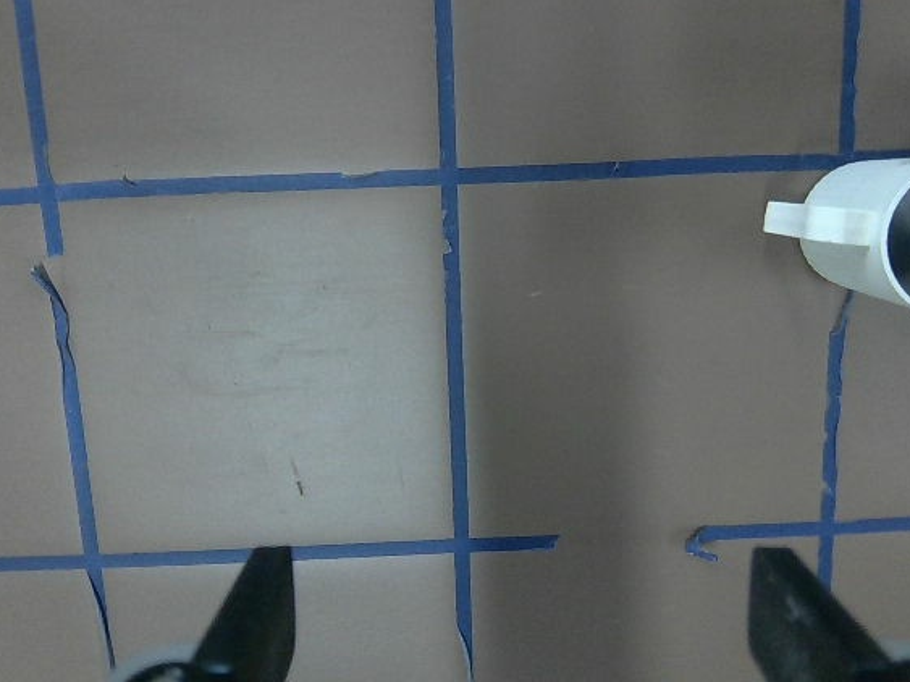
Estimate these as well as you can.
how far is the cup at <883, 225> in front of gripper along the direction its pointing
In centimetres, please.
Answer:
20.9 cm.
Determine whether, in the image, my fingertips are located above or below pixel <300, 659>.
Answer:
Above.
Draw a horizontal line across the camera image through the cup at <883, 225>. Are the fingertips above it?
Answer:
No.
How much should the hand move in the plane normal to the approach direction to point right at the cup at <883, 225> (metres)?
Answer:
0.193 m right, 0.071 m up.
